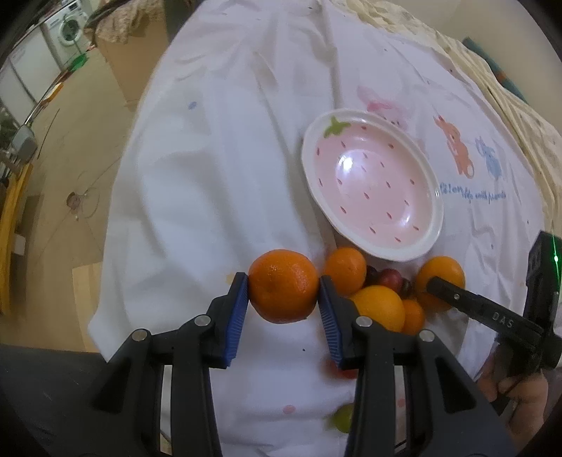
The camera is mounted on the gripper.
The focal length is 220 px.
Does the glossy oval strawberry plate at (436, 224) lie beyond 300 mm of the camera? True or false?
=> False
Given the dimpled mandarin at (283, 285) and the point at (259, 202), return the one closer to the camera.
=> The dimpled mandarin at (283, 285)
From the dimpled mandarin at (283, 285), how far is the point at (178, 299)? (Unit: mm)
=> 93 mm
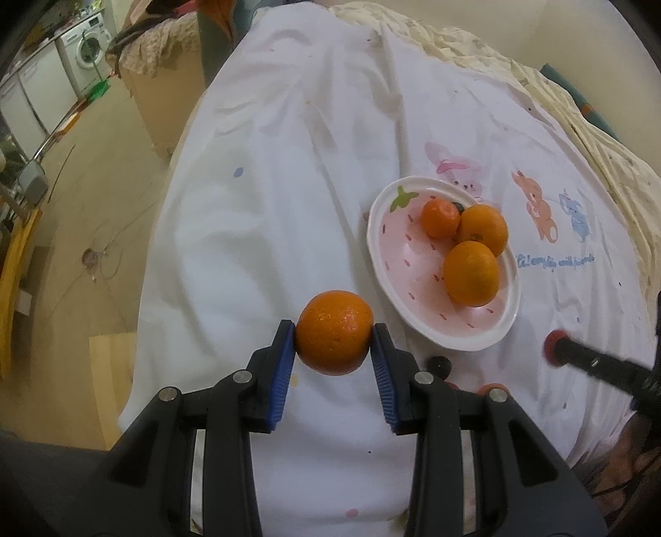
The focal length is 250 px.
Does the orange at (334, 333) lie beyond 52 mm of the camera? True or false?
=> True
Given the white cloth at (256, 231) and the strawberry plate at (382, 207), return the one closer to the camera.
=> The white cloth
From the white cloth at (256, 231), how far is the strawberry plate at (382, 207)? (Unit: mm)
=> 124 mm
